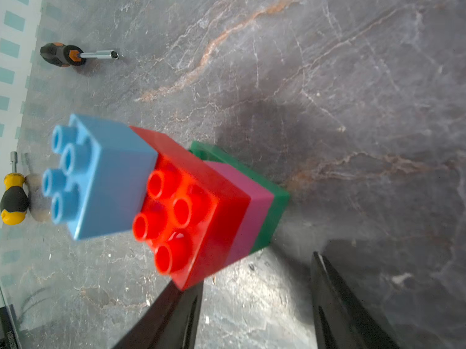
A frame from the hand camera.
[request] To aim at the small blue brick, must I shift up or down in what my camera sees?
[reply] up
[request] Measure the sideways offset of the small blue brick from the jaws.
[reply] left by 5.1 centimeters
